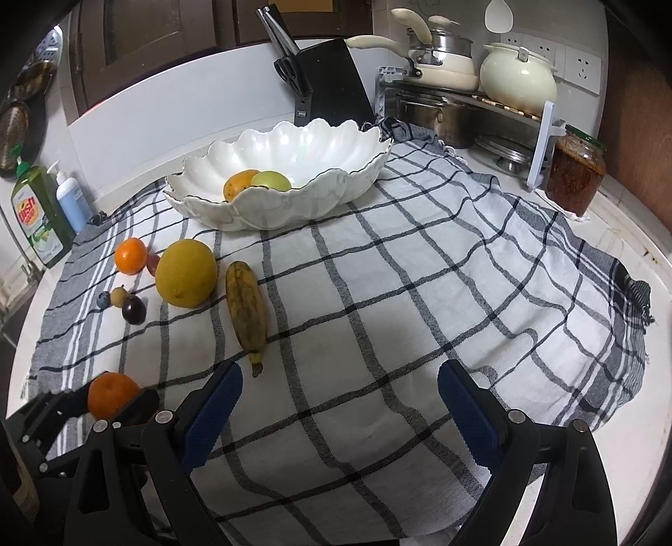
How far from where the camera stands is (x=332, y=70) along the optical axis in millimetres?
356

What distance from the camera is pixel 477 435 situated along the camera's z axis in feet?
0.219

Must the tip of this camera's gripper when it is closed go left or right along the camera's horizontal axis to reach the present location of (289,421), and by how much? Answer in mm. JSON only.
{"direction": "left", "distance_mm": 31}

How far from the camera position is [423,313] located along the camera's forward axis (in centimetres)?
18.8

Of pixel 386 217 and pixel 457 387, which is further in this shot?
pixel 386 217

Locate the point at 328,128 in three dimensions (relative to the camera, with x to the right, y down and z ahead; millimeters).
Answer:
(-18, -257, 360)

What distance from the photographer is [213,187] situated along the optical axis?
12.83 inches

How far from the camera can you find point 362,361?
165 millimetres

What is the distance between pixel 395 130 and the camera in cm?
44.4

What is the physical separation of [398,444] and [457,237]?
207 mm

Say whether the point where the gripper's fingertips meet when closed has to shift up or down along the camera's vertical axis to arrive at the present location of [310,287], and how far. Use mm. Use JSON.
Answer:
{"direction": "up", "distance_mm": 38}

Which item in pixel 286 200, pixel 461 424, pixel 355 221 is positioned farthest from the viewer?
pixel 355 221

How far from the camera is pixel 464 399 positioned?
7.9 centimetres

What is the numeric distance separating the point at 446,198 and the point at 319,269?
0.200 metres

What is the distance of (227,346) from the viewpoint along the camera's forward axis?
0.574ft

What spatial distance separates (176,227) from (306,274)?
0.724ft

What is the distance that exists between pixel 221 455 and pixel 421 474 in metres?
0.118

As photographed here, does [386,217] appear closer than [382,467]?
No

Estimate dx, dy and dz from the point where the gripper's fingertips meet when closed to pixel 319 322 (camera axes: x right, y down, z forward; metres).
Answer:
(-0.015, -0.012, 0.058)

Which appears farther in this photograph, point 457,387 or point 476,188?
point 476,188

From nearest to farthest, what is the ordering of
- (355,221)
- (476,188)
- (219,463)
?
(219,463)
(355,221)
(476,188)

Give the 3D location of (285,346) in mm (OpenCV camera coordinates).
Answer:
(-38, 40, 175)

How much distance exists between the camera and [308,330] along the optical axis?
7.23 inches

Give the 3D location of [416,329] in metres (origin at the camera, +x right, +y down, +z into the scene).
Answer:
(0.055, 0.029, 0.179)

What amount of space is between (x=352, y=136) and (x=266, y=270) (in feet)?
0.827

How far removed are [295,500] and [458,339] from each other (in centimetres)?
15.1

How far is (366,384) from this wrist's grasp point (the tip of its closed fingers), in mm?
37
